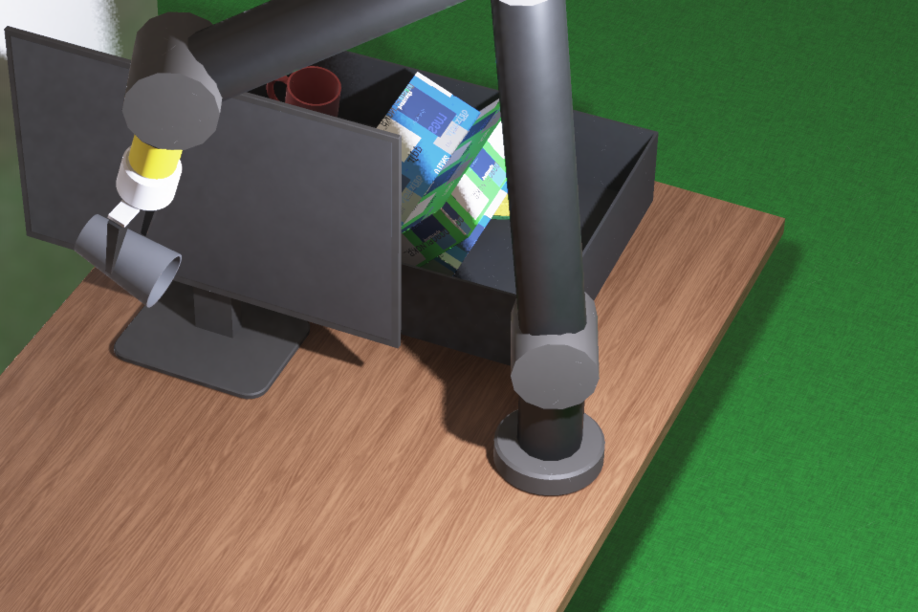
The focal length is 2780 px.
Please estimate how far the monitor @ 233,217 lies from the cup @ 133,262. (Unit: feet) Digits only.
0.9
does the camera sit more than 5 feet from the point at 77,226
Yes
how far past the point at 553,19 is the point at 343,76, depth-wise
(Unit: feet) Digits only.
3.1
